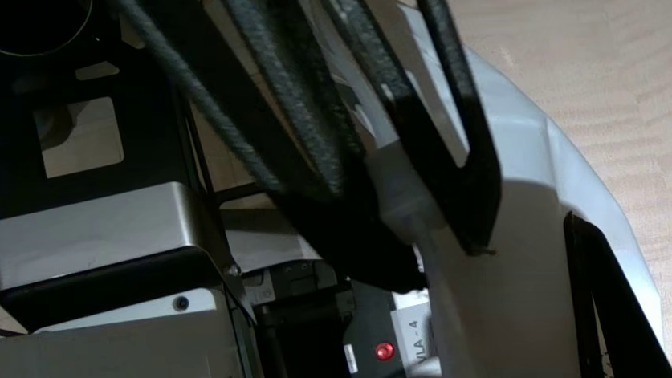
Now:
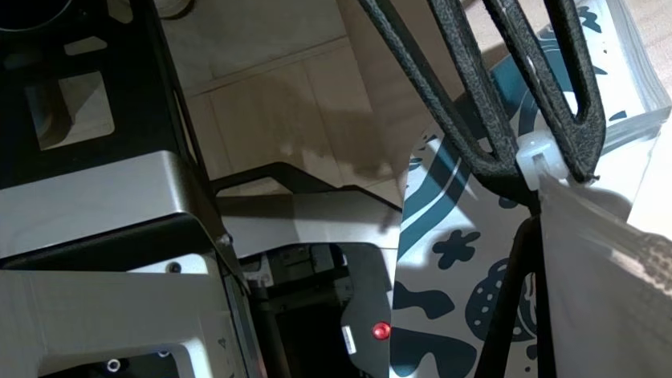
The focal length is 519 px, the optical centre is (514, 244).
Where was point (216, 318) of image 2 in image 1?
[223, 355]
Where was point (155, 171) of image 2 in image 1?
[164, 203]
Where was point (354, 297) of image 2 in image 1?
[357, 315]
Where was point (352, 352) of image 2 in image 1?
[354, 371]
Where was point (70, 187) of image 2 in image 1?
[76, 217]
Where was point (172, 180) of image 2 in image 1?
[181, 213]
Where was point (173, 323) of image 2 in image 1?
[181, 368]
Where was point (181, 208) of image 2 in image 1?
[190, 241]
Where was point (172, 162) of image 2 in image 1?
[182, 194]
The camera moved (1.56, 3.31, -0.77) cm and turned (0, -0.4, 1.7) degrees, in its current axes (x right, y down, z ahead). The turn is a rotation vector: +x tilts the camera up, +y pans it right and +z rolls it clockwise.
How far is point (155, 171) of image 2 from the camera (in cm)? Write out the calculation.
In image 1: (164, 203)
Lens distortion: small
Corrected for the turn = (164, 203) rotated by (0, 0.4, -1.7) degrees = (168, 213)
Parallax in y = 213 - 171 = 42 px
Pixels from centre = 213 - 244 = -31 px
Depth = (focal length * move down - pixels from centre * move ahead) / parallax = (519 * 3.31 - (-31) * (-0.77)) / 42 = (1717.89 - 23.87) / 42 = 1694.02 / 42 = 40.3 cm
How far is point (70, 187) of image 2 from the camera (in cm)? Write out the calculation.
In image 1: (76, 217)
Lens distortion: small
Corrected for the turn = (76, 217) rotated by (0, 0.4, -1.7) degrees = (82, 230)
Parallax in y = 230 - 187 = 43 px
Pixels from centre = 230 - 244 = -14 px
Depth = (focal length * move down - pixels from centre * move ahead) / parallax = (519 * 3.31 - (-14) * (-0.77)) / 43 = (1717.89 - 10.78) / 43 = 1707.11 / 43 = 39.7 cm
